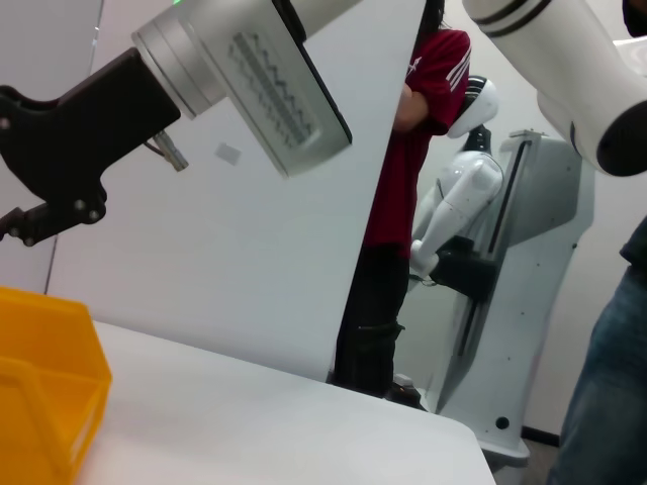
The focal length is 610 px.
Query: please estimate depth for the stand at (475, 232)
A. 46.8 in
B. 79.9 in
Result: B.
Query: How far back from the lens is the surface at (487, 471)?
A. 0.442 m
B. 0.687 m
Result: B.
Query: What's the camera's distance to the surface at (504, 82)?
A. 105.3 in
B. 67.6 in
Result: A.
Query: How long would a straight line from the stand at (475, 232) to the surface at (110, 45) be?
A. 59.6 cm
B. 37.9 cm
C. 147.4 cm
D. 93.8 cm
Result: C.
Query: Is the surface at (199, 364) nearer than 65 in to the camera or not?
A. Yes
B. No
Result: A.
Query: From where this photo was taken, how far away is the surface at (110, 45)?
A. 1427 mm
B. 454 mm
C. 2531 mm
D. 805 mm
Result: D.
